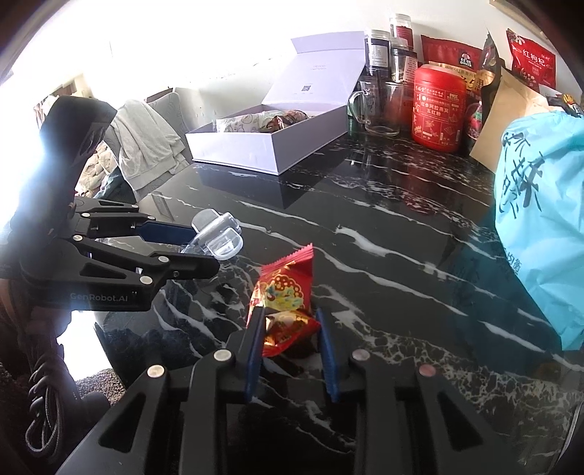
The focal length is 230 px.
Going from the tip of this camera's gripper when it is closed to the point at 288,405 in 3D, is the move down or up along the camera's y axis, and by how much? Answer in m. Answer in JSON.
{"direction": "down", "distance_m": 0.050}

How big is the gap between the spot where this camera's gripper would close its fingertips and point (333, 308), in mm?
32

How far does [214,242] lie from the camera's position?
17.8cm

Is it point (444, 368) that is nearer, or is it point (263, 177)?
point (444, 368)

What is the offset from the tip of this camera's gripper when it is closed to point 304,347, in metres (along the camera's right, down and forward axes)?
(0.008, 0.022, 0.001)

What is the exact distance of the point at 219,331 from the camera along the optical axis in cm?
14.3

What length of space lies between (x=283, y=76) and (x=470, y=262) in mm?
572

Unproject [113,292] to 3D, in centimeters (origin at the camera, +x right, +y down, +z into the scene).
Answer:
(-8.7, 2.0, 8.4)

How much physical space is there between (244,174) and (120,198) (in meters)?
0.851

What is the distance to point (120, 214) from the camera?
5.63 inches

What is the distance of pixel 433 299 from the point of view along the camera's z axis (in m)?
0.138

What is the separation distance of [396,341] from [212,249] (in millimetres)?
153

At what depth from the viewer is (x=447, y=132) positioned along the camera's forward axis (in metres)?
0.277

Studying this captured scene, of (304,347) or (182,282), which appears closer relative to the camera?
(304,347)

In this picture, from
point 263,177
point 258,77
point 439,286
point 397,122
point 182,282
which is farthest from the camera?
point 258,77

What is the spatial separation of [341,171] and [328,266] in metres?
0.160

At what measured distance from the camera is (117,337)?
0.470 ft

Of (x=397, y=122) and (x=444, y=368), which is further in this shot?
(x=397, y=122)

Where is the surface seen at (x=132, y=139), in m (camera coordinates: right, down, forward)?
(-0.647, -0.463, 0.665)

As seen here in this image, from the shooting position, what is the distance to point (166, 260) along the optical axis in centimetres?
12.4

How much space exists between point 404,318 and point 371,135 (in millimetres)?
374

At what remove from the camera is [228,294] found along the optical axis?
0.540ft

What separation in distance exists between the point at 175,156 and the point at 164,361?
38.61 inches

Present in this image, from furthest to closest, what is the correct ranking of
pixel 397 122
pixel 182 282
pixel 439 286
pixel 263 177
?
pixel 397 122, pixel 263 177, pixel 182 282, pixel 439 286

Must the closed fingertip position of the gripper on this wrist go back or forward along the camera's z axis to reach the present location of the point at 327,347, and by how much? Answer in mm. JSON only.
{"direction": "back", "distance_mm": 43}

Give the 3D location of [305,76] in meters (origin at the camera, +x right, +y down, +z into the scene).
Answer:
(0.036, -0.414, 0.410)

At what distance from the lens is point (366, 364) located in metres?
0.070
